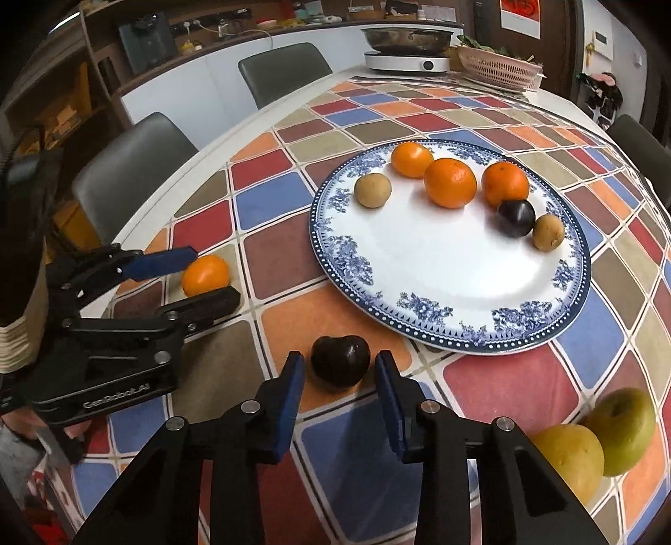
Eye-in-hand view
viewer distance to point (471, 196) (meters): 0.161
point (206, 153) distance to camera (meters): 0.340
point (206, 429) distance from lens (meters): 0.068
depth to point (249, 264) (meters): 0.180
